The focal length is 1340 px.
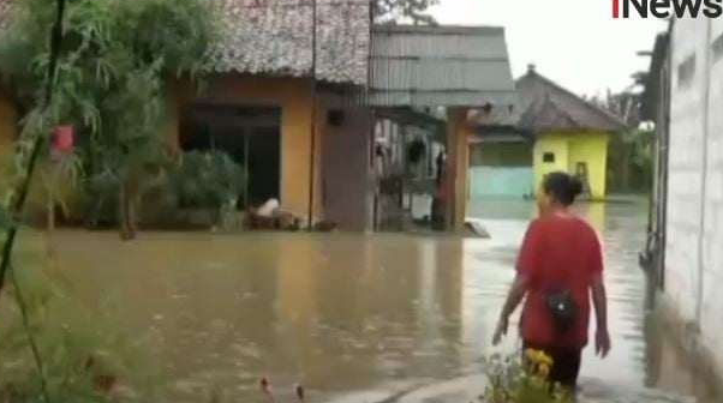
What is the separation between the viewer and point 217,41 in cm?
2341

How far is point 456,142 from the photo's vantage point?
84.9ft

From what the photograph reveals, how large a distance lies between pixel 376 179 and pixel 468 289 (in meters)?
12.6

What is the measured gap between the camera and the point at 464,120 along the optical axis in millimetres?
25866

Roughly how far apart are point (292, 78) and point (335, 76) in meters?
1.02

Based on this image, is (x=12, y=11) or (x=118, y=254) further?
(x=12, y=11)

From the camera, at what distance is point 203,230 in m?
23.1

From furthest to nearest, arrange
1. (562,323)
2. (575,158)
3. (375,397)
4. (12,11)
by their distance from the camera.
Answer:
1. (575,158)
2. (12,11)
3. (375,397)
4. (562,323)

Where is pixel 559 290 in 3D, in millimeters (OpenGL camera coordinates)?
(964, -437, -6536)

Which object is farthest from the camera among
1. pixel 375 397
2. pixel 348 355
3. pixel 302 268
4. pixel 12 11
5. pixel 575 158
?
pixel 575 158

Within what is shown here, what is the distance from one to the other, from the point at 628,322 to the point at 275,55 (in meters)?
13.2

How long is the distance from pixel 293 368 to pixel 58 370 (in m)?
5.08

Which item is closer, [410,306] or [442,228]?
[410,306]

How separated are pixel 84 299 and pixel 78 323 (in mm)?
191

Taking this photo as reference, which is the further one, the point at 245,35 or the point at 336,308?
the point at 245,35

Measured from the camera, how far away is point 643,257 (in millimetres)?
18108

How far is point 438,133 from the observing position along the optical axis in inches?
1227

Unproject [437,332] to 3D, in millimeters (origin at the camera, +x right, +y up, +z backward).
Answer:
(626, -1080, -10996)

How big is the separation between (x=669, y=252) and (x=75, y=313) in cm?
868

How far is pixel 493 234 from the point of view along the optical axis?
987 inches

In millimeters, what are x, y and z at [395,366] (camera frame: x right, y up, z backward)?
(239, -1153, -9349)

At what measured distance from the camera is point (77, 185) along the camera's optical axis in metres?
4.09

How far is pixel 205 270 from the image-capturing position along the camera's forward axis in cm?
1580
